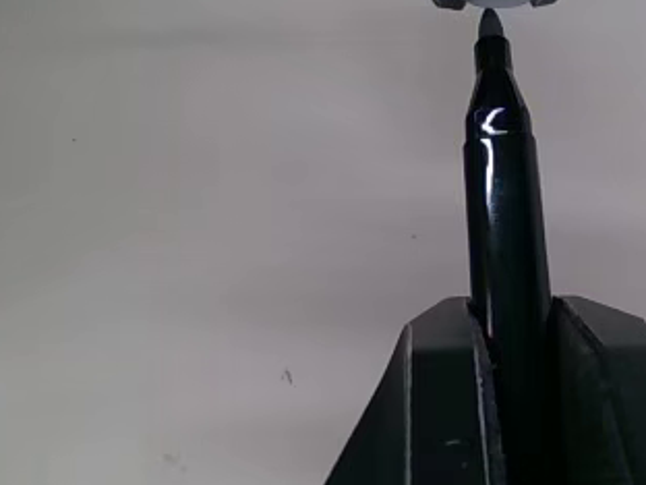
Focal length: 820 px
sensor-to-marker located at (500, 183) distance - 9.5 cm
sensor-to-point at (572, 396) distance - 7.8 cm
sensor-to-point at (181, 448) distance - 21.3 cm
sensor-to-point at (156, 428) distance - 21.4 cm
